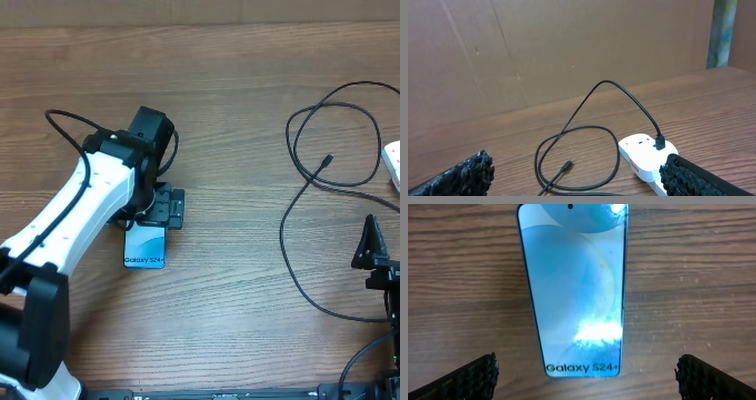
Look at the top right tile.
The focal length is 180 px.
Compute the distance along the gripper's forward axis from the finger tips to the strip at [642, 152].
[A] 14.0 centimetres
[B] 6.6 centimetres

[A] 14.0 centimetres

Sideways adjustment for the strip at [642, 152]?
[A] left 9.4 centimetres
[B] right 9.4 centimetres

[B] right 9.4 centimetres

